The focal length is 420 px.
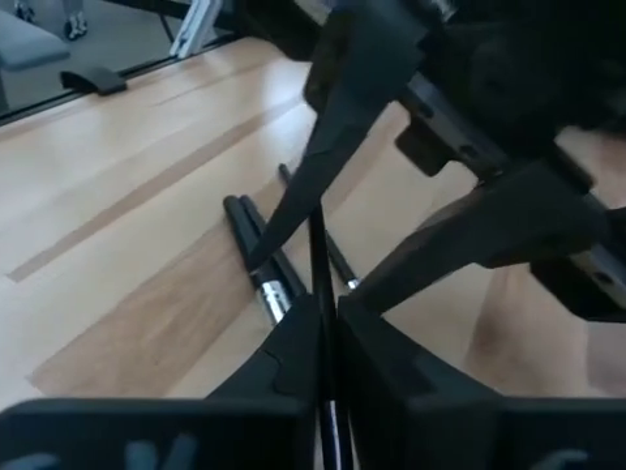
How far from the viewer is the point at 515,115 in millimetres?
131

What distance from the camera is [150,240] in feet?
0.671

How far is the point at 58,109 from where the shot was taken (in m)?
0.302

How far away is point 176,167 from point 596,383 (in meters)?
0.236

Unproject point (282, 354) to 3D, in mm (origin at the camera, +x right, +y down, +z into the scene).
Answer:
(-5, 20, 71)

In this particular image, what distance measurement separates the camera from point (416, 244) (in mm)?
138

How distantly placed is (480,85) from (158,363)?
0.478ft

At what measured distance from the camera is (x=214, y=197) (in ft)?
0.778

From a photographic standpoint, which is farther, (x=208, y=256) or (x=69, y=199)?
(x=69, y=199)

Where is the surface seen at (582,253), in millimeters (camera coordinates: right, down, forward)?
(87, 6, 142)

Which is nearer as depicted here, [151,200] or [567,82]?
[567,82]

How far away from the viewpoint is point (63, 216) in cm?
21.1

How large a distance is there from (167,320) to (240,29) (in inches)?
15.71

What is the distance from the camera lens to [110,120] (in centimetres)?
29.6

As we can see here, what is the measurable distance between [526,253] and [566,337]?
0.061m

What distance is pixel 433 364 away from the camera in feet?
0.228

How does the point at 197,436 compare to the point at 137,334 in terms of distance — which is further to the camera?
the point at 137,334
